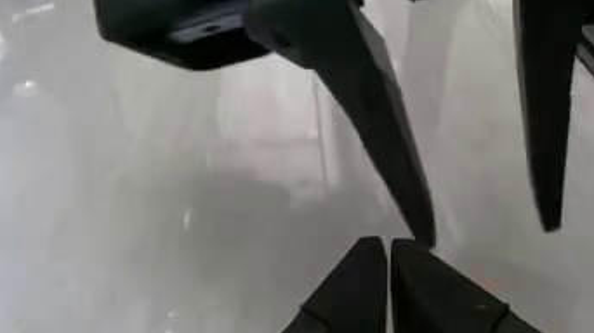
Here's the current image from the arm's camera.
Prompt: I need the actual distance from the surface at <337, 129> to the surface at <429, 179>, not the on-screen one.
Options: 2.3 cm | 1.2 cm | 4.3 cm
Response: 4.3 cm

Prompt: Looking from the camera, how much further away is the surface at <511, 61> than the surface at <429, 179>?
Options: 6.6 cm | 4.1 cm
Response: 6.6 cm

Prompt: I need to know if the surface at <339, 293> is closer than 10 cm to the camera.
Options: No | Yes
Response: Yes

Prompt: Let me know the depth of the surface at <409, 108>.
Options: 13.0 cm | 23.3 cm
Response: 23.3 cm

Prompt: Give me the range from the camera to the surface at <19, 110>.
Options: 23.4 cm | 11.2 cm | 5.4 cm | 2.6 cm
Response: 23.4 cm

Prompt: how far the surface at <497, 132> from the surface at <511, 61>
Options: 4.3 cm | 3.0 cm | 6.3 cm
Response: 6.3 cm

Prompt: From where this photo was taken, how far away is the surface at <337, 129>?
Options: 96.3 cm | 59.0 cm | 36.1 cm | 22.1 cm
Response: 22.1 cm

